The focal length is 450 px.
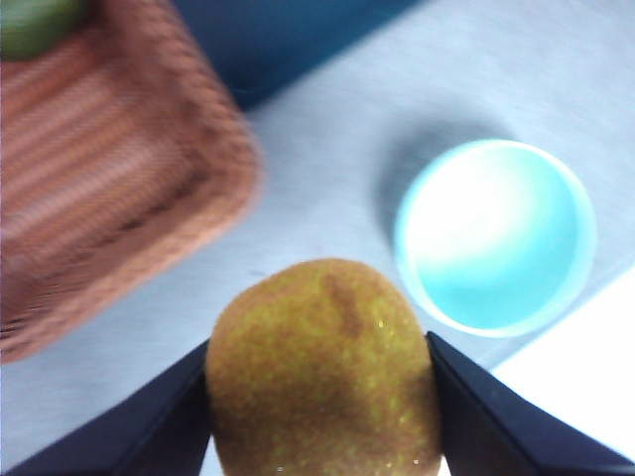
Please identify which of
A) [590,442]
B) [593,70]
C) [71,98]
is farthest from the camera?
[593,70]

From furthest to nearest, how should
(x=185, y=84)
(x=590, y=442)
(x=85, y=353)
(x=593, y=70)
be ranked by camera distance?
(x=593, y=70) > (x=85, y=353) > (x=185, y=84) > (x=590, y=442)

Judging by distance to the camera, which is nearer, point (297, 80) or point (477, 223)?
point (297, 80)

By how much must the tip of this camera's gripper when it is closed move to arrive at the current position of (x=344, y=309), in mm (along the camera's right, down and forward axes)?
(3, -15, -29)

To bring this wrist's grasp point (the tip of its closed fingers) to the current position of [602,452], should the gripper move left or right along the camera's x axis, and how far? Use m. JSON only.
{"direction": "right", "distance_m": 0.042}

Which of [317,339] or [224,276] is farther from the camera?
[224,276]

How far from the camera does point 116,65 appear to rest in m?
0.289

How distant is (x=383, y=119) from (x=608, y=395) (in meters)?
0.276

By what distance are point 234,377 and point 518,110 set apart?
12.38 inches

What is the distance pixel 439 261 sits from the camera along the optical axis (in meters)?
0.333

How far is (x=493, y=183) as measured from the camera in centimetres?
33.3

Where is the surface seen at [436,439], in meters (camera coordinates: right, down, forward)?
(0.023, 0.043, 0.096)

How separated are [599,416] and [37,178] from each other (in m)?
0.439

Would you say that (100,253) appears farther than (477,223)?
No

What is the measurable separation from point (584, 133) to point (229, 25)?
10.58 inches

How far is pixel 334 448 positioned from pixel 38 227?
0.917 feet

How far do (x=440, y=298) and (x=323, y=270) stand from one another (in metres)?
0.245

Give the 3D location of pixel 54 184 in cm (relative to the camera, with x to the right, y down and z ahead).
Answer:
(-17.3, -3.4, 28.9)

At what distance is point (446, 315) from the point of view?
12.02 inches

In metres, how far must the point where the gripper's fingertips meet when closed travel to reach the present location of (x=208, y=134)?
0.176

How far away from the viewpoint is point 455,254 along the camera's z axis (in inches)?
13.17

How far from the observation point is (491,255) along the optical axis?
33.8cm

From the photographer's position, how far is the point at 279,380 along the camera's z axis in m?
0.088

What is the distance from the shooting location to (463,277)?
33.4cm

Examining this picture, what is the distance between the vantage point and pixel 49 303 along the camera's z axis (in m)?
0.259

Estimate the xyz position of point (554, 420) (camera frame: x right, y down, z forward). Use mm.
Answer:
(40, 32, 79)

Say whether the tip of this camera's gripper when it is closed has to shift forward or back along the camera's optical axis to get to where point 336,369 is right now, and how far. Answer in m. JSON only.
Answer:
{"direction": "back", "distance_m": 0.035}
